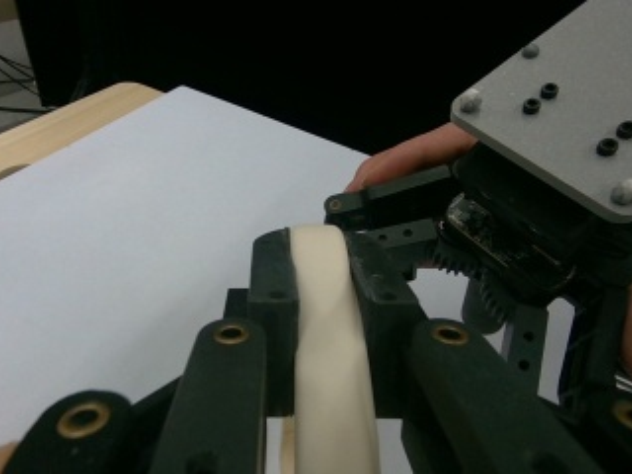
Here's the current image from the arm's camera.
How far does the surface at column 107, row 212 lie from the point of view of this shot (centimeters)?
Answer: 36.4 centimeters
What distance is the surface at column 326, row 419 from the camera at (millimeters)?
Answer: 71 millimeters
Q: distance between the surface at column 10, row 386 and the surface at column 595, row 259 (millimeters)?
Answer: 305 millimeters
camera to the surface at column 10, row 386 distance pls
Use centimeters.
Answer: 24.1 centimeters
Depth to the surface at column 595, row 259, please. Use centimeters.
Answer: 15.9 centimeters
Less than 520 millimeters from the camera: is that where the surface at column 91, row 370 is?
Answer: Yes
